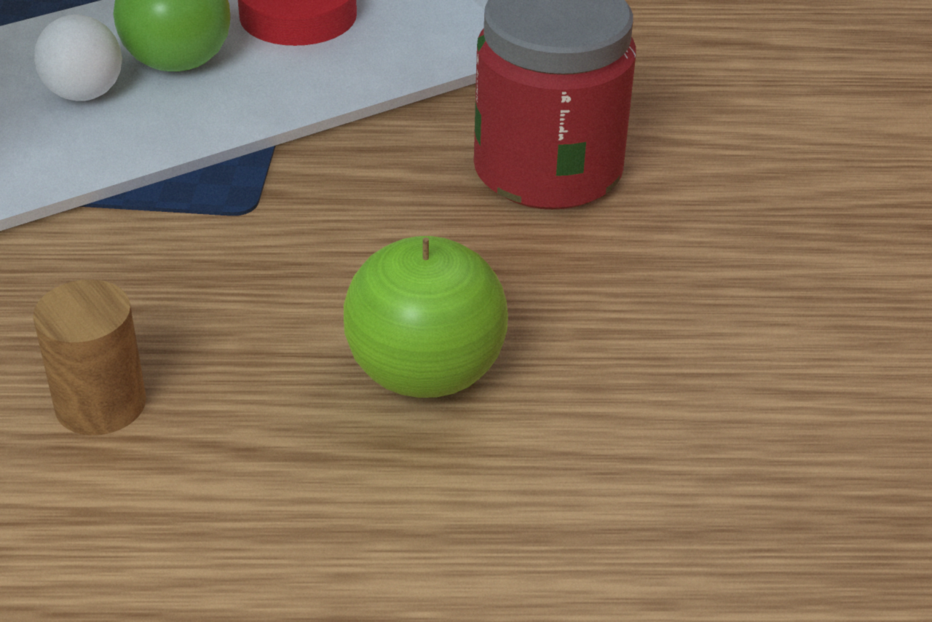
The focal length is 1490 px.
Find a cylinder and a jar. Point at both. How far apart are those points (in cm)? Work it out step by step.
Cylinder: pixel (90, 356), depth ≈ 60.8 cm
Jar: pixel (553, 99), depth ≈ 71.1 cm
Offset across the image ≈ 22.9 cm
Depth offset = 71.1 - 60.8 = 10.3 cm
Straight-line distance = sqrt(offset across the image^2 + depth offset^2) = sqrt(22.9^2 + 10.3^2) = 25.1 cm
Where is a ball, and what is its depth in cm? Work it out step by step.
Position in the image: (78, 57)
Edges: (46, 26), (109, 89)
Span in the image = sqrt((109 - 46)^2 + (89 - 26)^2) = 89 px
True span ≈ 4.5 cm
Distance from the camera = focal length * true span / span in the image = 1490 * 4.5 / 89 = 75.3 cm
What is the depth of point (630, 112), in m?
0.830
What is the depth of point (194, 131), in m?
0.793
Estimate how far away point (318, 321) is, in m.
0.694
